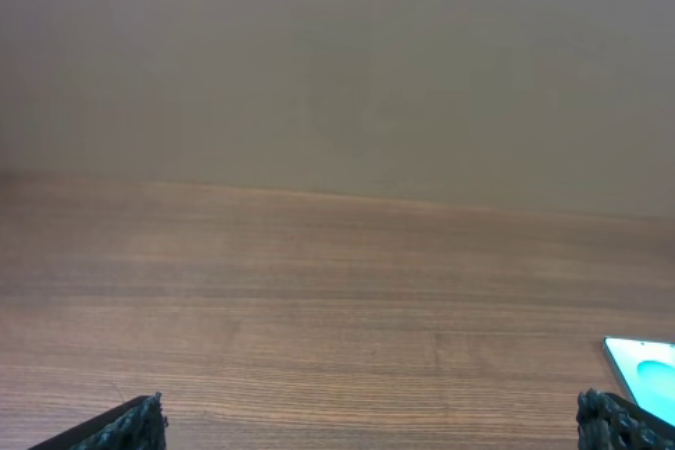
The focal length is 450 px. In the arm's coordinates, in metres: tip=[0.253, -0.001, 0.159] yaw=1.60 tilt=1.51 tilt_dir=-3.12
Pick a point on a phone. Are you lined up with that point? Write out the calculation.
Phone: at (663, 381)
Where the gripper would land if lowered vertically: below the image
Gap right in the image ~ 0.242 m
Gap up in the image ~ 0.192 m
Image right, in the arm's axes = (cos(yaw), sin(yaw)) = (cos(1.60), sin(1.60)) = (-0.029, 1.000)
Image up, in the arm's axes = (-sin(yaw), cos(yaw)) = (-1.000, -0.029)
Move = gap right * image right + gap up * image up = 0.242 * (-0.029, 1.000) + 0.192 * (-1.000, -0.029) = (-0.199, 0.236) m
Goal = tip + move = (0.253, -0.001) + (-0.199, 0.236) = (0.054, 0.235) m
Length of the move = sqrt((-0.199)**2 + 0.236**2) = 0.309 m
Lined up (within 0.02 m)? 0.309 >= 0.02, so no
